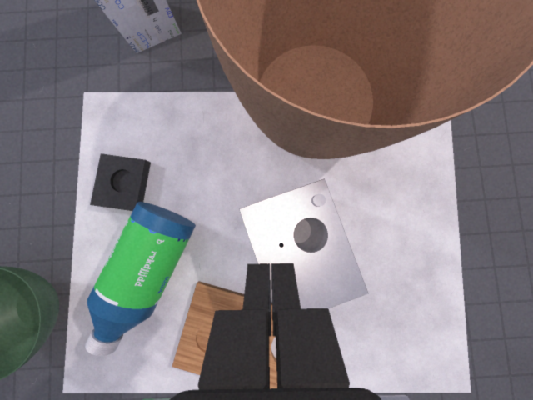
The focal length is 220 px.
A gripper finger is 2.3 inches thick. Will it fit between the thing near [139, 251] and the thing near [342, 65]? yep
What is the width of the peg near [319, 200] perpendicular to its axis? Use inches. 0.4
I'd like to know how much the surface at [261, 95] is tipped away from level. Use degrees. 88
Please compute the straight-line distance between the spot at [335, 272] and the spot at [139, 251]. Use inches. 7.2
